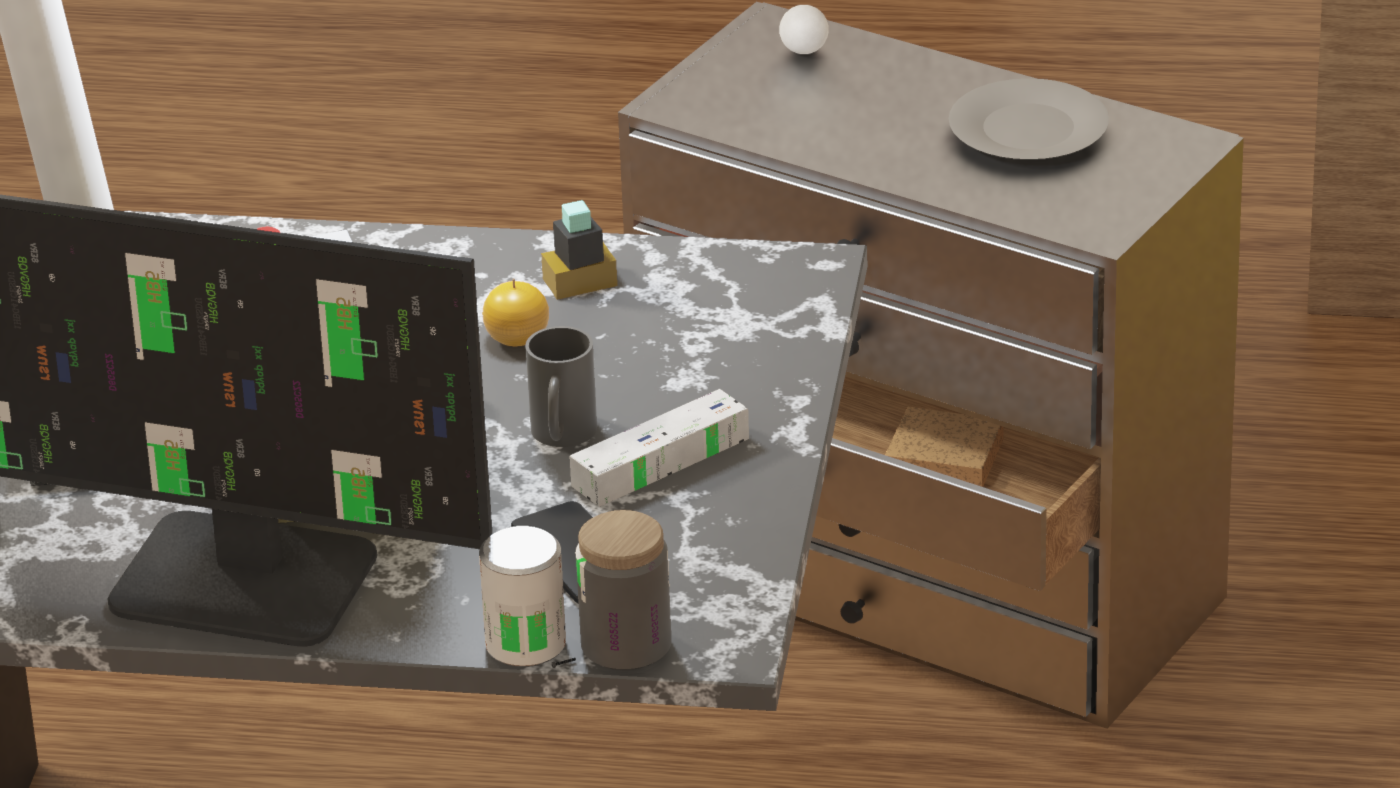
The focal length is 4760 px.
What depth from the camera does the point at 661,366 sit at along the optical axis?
4741 millimetres

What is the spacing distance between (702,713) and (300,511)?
122.2cm

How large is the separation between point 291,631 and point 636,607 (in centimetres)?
33.2

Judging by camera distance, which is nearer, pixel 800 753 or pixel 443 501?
pixel 443 501

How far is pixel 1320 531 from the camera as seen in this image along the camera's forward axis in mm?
5783

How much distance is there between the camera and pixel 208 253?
4252 mm

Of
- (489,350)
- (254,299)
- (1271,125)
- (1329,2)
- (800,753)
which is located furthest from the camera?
(1271,125)

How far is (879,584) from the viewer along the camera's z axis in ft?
18.180

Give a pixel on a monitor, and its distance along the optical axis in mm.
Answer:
(243,404), 4335 mm

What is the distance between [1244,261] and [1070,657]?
103.7 cm

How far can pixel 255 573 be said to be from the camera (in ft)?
14.598

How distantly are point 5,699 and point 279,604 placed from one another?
1007mm

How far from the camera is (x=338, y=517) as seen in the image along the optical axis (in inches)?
172.21

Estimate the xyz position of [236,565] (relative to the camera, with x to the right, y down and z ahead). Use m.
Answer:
(-0.434, 0.161, 4.456)

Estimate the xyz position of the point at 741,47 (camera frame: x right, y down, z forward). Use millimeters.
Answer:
(48, -403, 5534)

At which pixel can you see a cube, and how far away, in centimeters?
(578, 245), 482.6 centimeters

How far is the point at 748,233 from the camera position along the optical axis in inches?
211.89

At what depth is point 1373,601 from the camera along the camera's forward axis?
18.568 feet

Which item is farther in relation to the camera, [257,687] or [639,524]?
[257,687]
